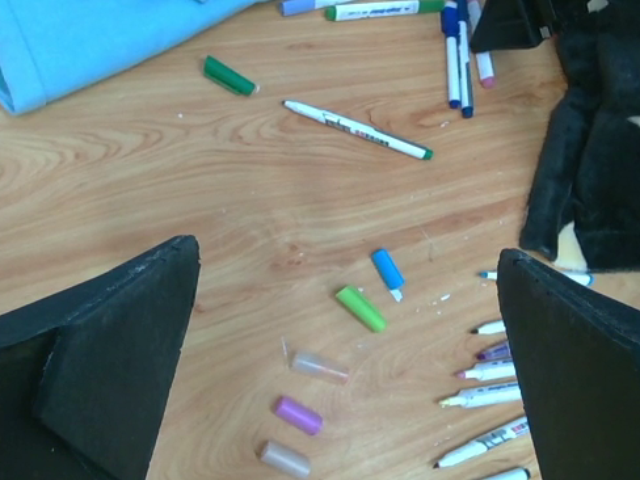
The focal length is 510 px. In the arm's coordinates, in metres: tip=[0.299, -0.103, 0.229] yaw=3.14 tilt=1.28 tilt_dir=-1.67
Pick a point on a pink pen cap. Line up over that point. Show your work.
Pink pen cap: at (291, 412)
Going straight down, the gripper lands at: (245, 333)
Offset right in the picture ≈ 0.033 m
Offset up in the picture ≈ -0.048 m
Picture right, in the arm's axes = (cos(yaw), sin(yaw)) = (cos(3.14), sin(3.14)) = (-1.000, 0.002)
Picture up, in the arm's axes = (-sin(yaw), cos(yaw)) = (-0.002, -1.000)
Move = offset right * picture right + offset up * picture up = 0.033 * (-1.000, 0.002) + (-0.048) * (-0.002, -1.000) = (-0.033, 0.048) m
New position = tip + move = (0.299, -0.103) + (-0.033, 0.048) = (0.266, -0.055) m
Length of the move = sqrt((-0.033)^2 + 0.048^2) = 0.058 m
Lined up to begin with (within 0.02 m)? 0.058 >= 0.02, so no
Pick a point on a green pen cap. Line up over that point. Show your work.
Green pen cap: at (349, 295)
Going straight down, the gripper lands at: (245, 333)
Offset right in the picture ≈ 0.070 m
Offset up in the picture ≈ 0.029 m
Picture right, in the arm's axes = (cos(yaw), sin(yaw)) = (cos(3.14), sin(3.14)) = (-1.000, 0.002)
Picture up, in the arm's axes = (-sin(yaw), cos(yaw)) = (-0.002, -1.000)
Move = offset right * picture right + offset up * picture up = 0.070 * (-1.000, 0.002) + 0.029 * (-0.002, -1.000) = (-0.070, -0.029) m
New position = tip + move = (0.299, -0.103) + (-0.070, -0.029) = (0.229, -0.132) m
Length of the move = sqrt((-0.070)^2 + (-0.029)^2) = 0.076 m
Lined up to begin with (within 0.02 m)? 0.076 >= 0.02, so no
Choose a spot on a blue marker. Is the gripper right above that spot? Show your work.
Blue marker: at (466, 91)
Going straight down, the gripper lands at: (245, 333)
Offset right in the picture ≈ 0.176 m
Offset up in the picture ≈ 0.220 m
Picture right, in the arm's axes = (cos(yaw), sin(yaw)) = (cos(3.14), sin(3.14)) = (-1.000, 0.002)
Picture up, in the arm's axes = (-sin(yaw), cos(yaw)) = (-0.002, -1.000)
Move = offset right * picture right + offset up * picture up = 0.176 * (-1.000, 0.002) + 0.220 * (-0.002, -1.000) = (-0.176, -0.220) m
New position = tip + move = (0.299, -0.103) + (-0.176, -0.220) = (0.123, -0.323) m
Length of the move = sqrt((-0.176)^2 + (-0.220)^2) = 0.282 m
Lined up (within 0.02 m)? 0.282 >= 0.02, so no
